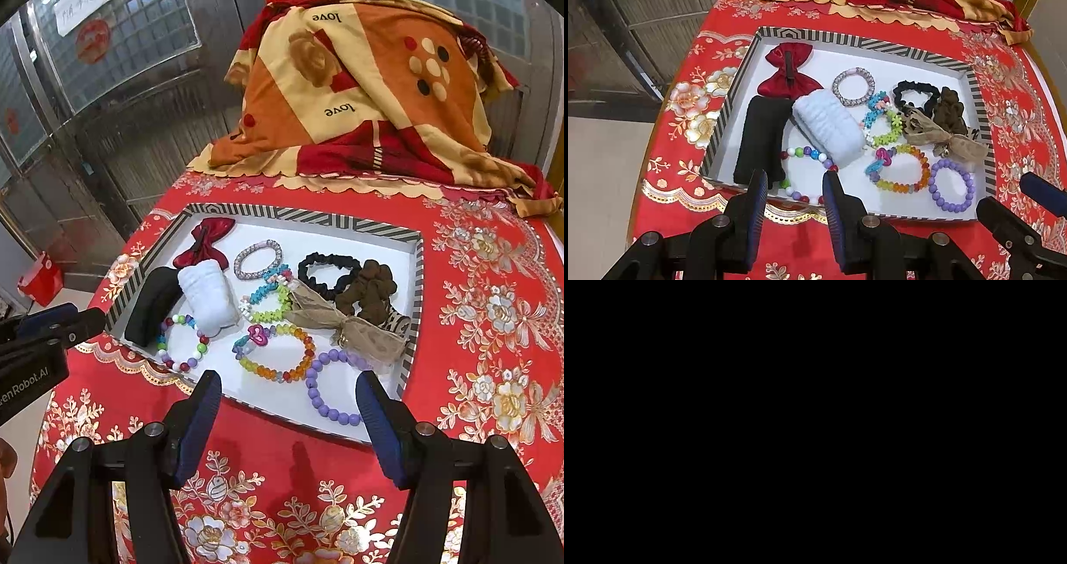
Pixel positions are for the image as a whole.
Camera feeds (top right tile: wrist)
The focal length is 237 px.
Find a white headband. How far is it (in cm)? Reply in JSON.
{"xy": [829, 128], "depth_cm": 24.0}
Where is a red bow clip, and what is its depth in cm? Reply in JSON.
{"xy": [787, 70], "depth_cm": 29.6}
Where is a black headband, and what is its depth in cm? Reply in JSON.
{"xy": [763, 135], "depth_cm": 24.0}
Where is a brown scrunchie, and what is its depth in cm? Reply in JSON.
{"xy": [952, 112], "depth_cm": 25.7}
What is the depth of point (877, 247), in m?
0.066
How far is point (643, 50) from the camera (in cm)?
96.7
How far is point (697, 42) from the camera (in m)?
0.350
